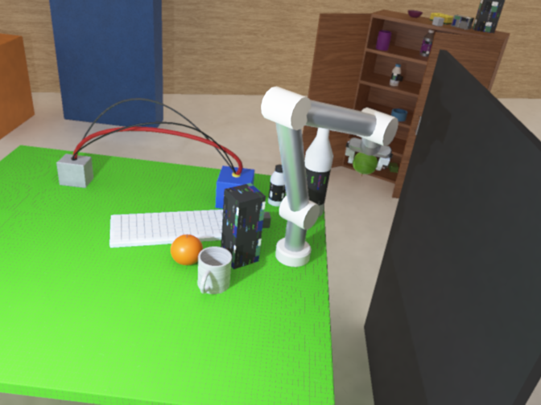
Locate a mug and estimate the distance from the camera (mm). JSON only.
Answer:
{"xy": [214, 275], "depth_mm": 1059}

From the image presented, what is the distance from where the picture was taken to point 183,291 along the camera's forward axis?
3.563 feet

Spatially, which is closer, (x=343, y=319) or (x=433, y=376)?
(x=433, y=376)

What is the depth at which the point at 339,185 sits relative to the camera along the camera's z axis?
2959 mm

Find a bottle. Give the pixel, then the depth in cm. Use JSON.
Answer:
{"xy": [319, 168], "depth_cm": 132.3}

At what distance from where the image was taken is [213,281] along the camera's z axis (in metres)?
1.07

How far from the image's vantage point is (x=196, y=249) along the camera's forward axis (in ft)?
3.72

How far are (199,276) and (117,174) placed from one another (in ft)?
1.92

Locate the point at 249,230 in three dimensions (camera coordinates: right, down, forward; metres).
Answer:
(-0.050, 0.065, 1.131)

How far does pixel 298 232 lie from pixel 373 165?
1.056 ft

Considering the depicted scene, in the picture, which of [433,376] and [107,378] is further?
[433,376]

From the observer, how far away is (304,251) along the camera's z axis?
119.9 centimetres

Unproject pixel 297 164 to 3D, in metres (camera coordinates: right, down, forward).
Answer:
(0.057, -0.081, 1.023)

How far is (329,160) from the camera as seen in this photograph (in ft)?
4.34

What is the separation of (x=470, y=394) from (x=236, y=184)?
768mm

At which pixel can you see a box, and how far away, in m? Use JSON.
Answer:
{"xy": [242, 223], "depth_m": 1.109}

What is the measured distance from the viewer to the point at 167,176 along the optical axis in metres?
1.53

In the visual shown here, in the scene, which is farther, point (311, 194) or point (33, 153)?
point (33, 153)

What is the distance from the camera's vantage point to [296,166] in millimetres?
1027

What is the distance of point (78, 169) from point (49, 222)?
0.20 m
